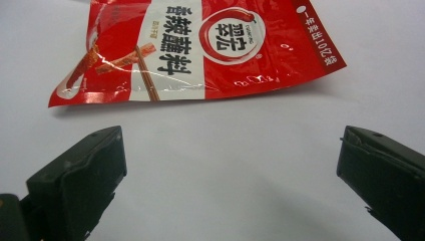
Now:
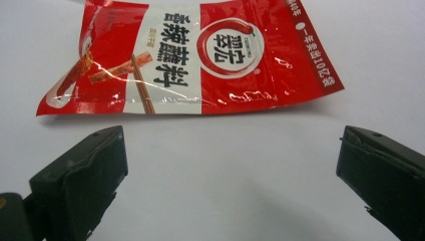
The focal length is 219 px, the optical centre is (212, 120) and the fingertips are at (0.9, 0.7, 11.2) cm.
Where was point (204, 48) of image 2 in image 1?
[206, 37]
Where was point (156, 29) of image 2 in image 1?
[159, 22]
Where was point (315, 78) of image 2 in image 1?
[316, 58]
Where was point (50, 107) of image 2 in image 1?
[61, 99]
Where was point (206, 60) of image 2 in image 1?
[209, 49]
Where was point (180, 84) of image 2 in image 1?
[184, 72]
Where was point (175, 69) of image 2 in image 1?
[178, 58]
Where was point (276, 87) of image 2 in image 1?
[278, 70]
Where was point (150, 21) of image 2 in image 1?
[153, 14]
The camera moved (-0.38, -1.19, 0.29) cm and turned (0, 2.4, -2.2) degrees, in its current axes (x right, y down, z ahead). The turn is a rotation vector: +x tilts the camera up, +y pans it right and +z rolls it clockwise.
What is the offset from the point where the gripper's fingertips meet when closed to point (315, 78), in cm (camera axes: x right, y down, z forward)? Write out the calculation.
Match in image 1: (316, 58)
Lens distortion: small, but the point shifts too little to triangulate reliably
Estimated depth ≈ 16.1 cm
Right of the camera = (x - centre x) × depth / focal length = (315 - 212) × 16.1 / 219 = 7.6 cm
Down from the camera = (y - centre y) × depth / focal length = (78 - 120) × 16.1 / 219 = -3.1 cm
From the fingertips = (right, down, depth) - fingertips = (7.6, -3.1, 16.1) - (0.9, 0.7, 11.2) = (6.7, -3.8, 4.9) cm
If I closed now, would that point be between the fingertips? no
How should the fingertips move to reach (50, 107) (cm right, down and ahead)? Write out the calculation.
Match in image 1: (61, 99)
Lens distortion: small
Corrected for the turn = (61, 99) rotated by (0, -2.4, 2.2) degrees = (48, 92)
Shift in y = 92 - 107 = -15 px
Pixels from centre = 92 - 120 = -28 px
Depth = (focal length × move down - pixels from centre × move ahead) / shift = (219 × (-1.19) - (-28) × 0.29) / (-15) = (-260.61 - (-8.12)) / (-15) = -252.49 / (-15) = 16.8 cm
Right of the camera = (x - centre x) × depth / focal length = (50 - 212) × 16.8 / 219 = -12.4 cm
Down from the camera = (y - centre y) × depth / focal length = (107 - 120) × 16.8 / 219 = -1.0 cm
From the fingertips = (right, down, depth) - fingertips = (-12.4, -1.0, 16.8) - (0.9, 0.7, 11.2) = (-13.3, -1.7, 5.6) cm
If I closed now, would that point be between the fingertips? no
